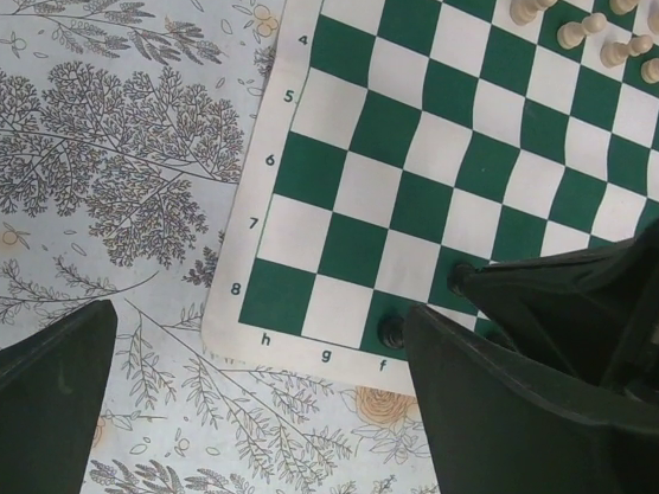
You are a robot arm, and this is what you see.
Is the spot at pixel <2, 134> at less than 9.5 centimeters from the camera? no
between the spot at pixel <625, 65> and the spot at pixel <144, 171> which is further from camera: spot at pixel <625, 65>
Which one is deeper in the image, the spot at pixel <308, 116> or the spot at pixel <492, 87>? spot at pixel <492, 87>
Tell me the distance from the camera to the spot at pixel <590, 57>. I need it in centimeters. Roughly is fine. 37
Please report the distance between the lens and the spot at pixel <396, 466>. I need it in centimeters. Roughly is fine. 31
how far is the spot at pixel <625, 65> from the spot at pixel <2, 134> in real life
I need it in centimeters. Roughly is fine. 40
